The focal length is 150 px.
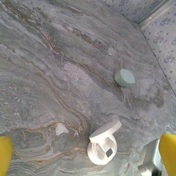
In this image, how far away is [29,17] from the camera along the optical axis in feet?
0.884

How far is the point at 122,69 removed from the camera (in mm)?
364

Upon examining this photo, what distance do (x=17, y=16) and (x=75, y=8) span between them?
0.637 feet

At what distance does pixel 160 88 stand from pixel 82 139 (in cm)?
43.3

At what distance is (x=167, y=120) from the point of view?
47.0 cm

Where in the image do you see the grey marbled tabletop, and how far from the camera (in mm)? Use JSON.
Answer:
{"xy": [17, 54], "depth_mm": 219}

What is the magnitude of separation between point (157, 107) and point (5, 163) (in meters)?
0.460

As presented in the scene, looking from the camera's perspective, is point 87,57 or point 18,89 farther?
point 87,57

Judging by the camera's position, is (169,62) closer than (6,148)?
No

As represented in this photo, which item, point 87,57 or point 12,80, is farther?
point 87,57

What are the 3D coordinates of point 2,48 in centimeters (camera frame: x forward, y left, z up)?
(20.7, 12.4, 5.7)

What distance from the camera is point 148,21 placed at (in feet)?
2.526

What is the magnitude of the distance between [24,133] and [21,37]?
0.511 feet

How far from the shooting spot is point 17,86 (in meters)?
0.198

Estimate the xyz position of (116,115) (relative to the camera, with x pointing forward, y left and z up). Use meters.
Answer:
(0.312, -0.059, -0.058)

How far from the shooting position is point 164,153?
0.089 m

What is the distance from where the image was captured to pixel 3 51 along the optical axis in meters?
0.206

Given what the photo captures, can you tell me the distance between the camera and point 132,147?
0.301 metres
